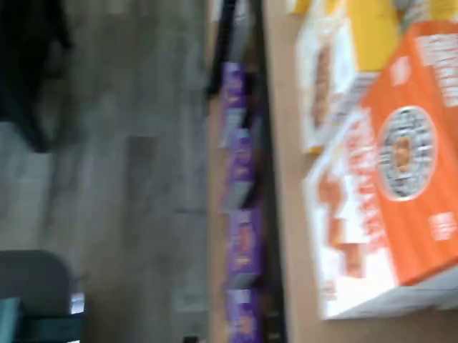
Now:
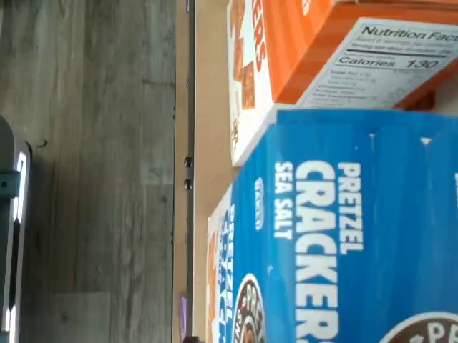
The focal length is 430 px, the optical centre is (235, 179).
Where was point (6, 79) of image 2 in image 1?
[51, 214]
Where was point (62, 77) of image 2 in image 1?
[103, 210]
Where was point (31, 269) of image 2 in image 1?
out of view
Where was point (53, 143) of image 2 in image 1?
[91, 274]
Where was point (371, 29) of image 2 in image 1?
out of view
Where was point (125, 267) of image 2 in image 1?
out of view
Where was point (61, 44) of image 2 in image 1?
[102, 181]
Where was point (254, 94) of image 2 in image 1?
[364, 268]
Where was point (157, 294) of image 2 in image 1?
out of view
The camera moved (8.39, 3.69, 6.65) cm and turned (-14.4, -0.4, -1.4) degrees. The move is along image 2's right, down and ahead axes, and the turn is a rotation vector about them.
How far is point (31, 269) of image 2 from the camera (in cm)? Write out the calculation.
In image 1: out of view, so can't triangulate
Estimated depth ≈ 96.3 cm
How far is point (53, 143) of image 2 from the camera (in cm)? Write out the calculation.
In image 1: (91, 274)
Lens distortion: small
With the camera's turn undone = (91, 274) rotated by (14.4, 0.4, 1.4) degrees = (97, 161)
Shift in x = 97 - 53 = 44 px
Pixels from centre = 97 - 235 = -138 px
Depth = (focal length × move right - pixels from centre × move ahead) / shift = (430 × 8.39 - (-138) × 6.65) / 44 = (3607.7 - (-917.7)) / 44 = 4525.4 / 44 = 102.8 cm
